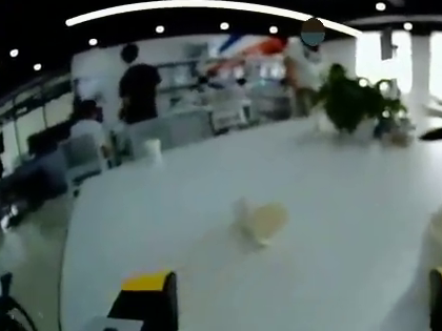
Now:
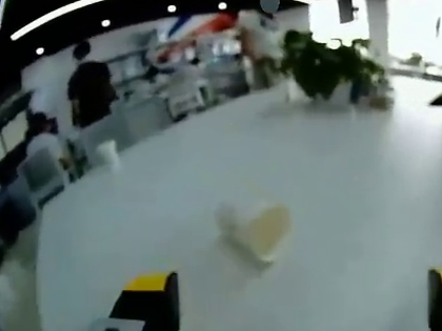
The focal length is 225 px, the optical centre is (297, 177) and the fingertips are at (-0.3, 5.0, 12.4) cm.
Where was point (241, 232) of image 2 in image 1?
[249, 220]
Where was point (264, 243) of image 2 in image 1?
[264, 231]
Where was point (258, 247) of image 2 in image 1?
[259, 233]
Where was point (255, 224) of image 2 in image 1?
[258, 215]
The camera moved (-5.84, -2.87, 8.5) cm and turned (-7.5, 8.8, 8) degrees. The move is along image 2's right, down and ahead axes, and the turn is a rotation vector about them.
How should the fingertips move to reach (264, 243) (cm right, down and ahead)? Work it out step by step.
In image 1: (264, 231)
Lens distortion: small
Corrected for the turn = (264, 231) rotated by (7.5, -8.8, -8) degrees = (235, 208)
Parallax in y = 208 − 243 = -35 px
Pixels from centre = 208 − 177 = 31 px
Depth = (focal length × move down − pixels from centre × move ahead) ÷ parallax = (225 × (-2.87) − 31 × 8.5) ÷ (-35) = (-645.75 − 263.5) ÷ (-35) = -909.25 ÷ (-35) = 26.0 cm
Right of the camera ≈ -4.0 cm
Down from the camera ≈ 7.8 cm
Offset = (right, down, depth) − fingertips = (-4.0, 7.8, 26.0) − (-0.3, 5.0, 12.4) = (-3.7, 2.8, 13.6) cm
If I closed now, would that point be between the fingertips? no
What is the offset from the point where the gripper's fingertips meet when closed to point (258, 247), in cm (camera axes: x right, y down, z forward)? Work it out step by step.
In image 1: (259, 233)
Lens distortion: small
Corrected for the turn = (259, 233) rotated by (7.5, -8.8, -8) degrees = (230, 211)
Parallax in y = 211 − 247 = -36 px
Pixels from centre = 211 − 177 = 34 px
Depth = (focal length × move down − pixels from centre × move ahead) ÷ parallax = (225 × (-2.87) − 34 × 8.5) ÷ (-36) = (-645.75 − 289) ÷ (-36) = -934.75 ÷ (-36) = 26.0 cm
Right of the camera ≈ -4.8 cm
Down from the camera ≈ 8.4 cm
Offset = (right, down, depth) − fingertips = (-4.8, 8.4, 26.0) − (-0.3, 5.0, 12.4) = (-4.5, 3.4, 13.6) cm
If I closed now, would that point be between the fingertips? no
